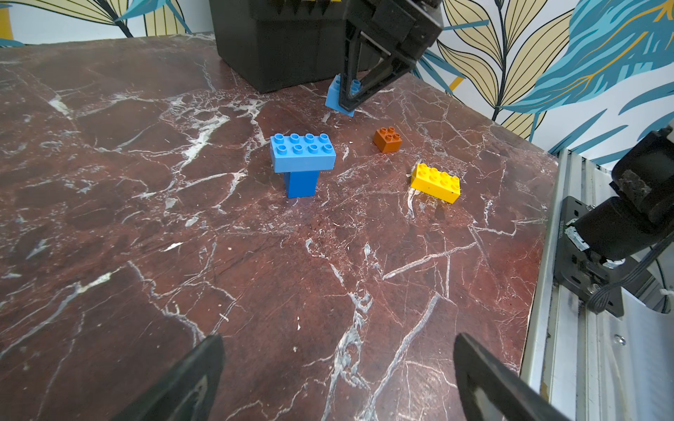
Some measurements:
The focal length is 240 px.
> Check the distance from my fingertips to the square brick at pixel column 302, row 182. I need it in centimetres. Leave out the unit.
19.2
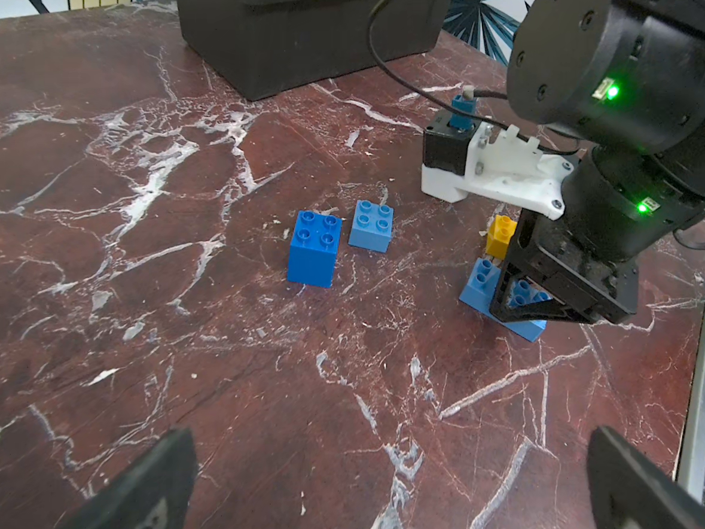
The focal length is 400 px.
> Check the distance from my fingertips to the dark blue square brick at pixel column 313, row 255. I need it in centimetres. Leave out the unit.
19.3
